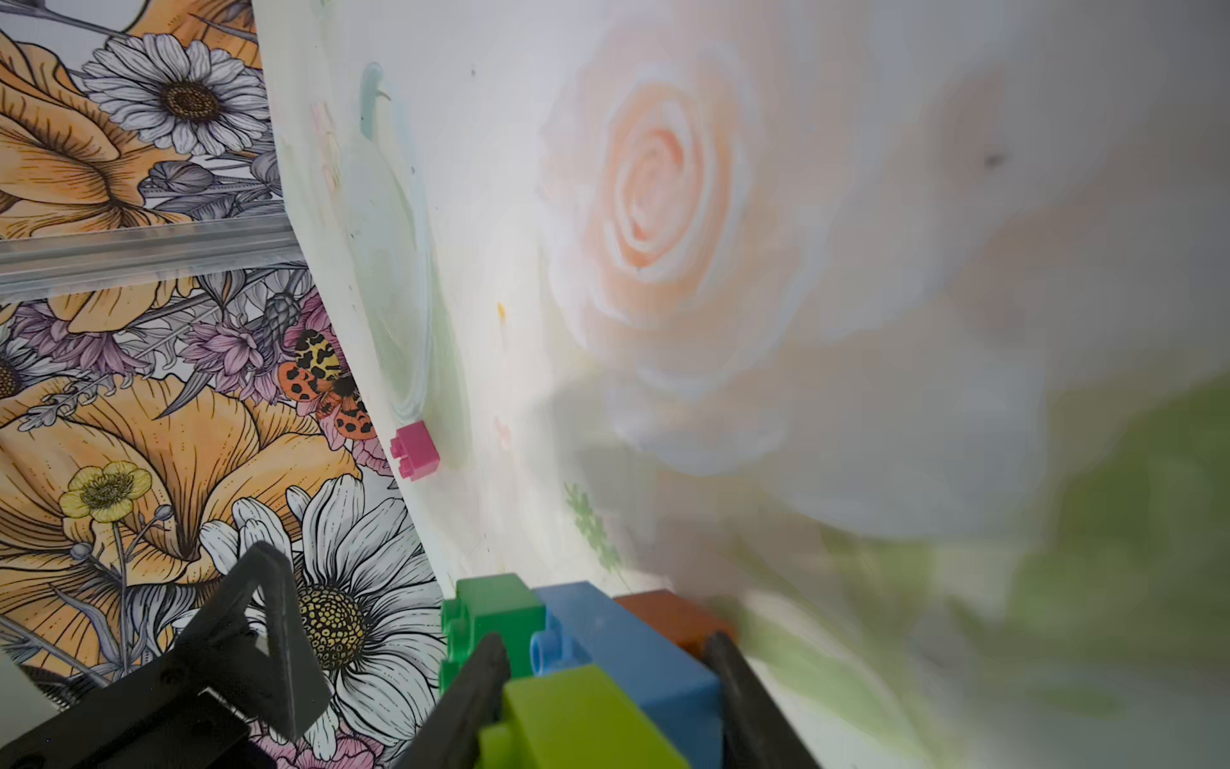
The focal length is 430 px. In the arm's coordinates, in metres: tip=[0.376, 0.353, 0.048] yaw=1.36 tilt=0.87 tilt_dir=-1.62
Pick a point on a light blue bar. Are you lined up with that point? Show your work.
Light blue bar: at (633, 646)
Spot straight below the gripper: (610, 644)
Gap right in the picture: about 0.006 m
Gap up in the picture: about 0.007 m
Picture right, in the arm's axes = (cos(yaw), sin(yaw)) = (cos(1.36), sin(1.36)) = (0.209, 0.978)
Picture up, in the arm's axes = (-sin(yaw), cos(yaw)) = (-0.978, 0.209)
Move = gap right * picture right + gap up * picture up = 0.006 * (0.209, 0.978) + 0.007 * (-0.978, 0.209) = (-0.006, 0.007) m
New position = tip + move = (0.376, 0.353) + (-0.006, 0.007) = (0.370, 0.360) m
Length of the move = sqrt((-0.006)^2 + 0.007^2) = 0.009 m
Lined up (within 0.02 m)? 0.009 < 0.02, so yes
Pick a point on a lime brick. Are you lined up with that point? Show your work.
Lime brick: at (571, 720)
Spot straight below the gripper: (610, 644)
Gap right in the picture: about 0.013 m (measured parallel to the ground, though from here the point appears left of the landing spot)
Gap up in the picture: about 0.023 m (measured parallel to the ground, though from here the point appears below the landing spot)
Picture right, in the arm's axes = (cos(yaw), sin(yaw)) = (cos(1.36), sin(1.36)) = (0.209, 0.978)
Picture up, in the arm's axes = (-sin(yaw), cos(yaw)) = (-0.978, 0.209)
Move = gap right * picture right + gap up * picture up = 0.013 * (0.209, 0.978) + 0.023 * (-0.978, 0.209) = (-0.020, 0.018) m
New position = tip + move = (0.376, 0.353) + (-0.020, 0.018) = (0.356, 0.371) m
Length of the move = sqrt((-0.020)^2 + 0.018^2) = 0.027 m
Lined up (within 0.02 m)? 0.027 >= 0.02, so no
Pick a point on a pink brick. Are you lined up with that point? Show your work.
Pink brick: at (412, 450)
Spot straight below the gripper: (610, 644)
Gap right in the picture: about -0.234 m
Gap up in the picture: about -0.103 m (measured parallel to the ground, though from here the point appears above the landing spot)
Picture right, in the arm's axes = (cos(yaw), sin(yaw)) = (cos(1.36), sin(1.36)) = (0.209, 0.978)
Picture up, in the arm's axes = (-sin(yaw), cos(yaw)) = (-0.978, 0.209)
Move = gap right * picture right + gap up * picture up = -0.234 * (0.209, 0.978) + (-0.103) * (-0.978, 0.209) = (0.052, -0.250) m
New position = tip + move = (0.376, 0.353) + (0.052, -0.250) = (0.428, 0.103) m
Length of the move = sqrt(0.052^2 + (-0.250)^2) = 0.255 m
Lined up (within 0.02 m)? 0.255 >= 0.02, so no
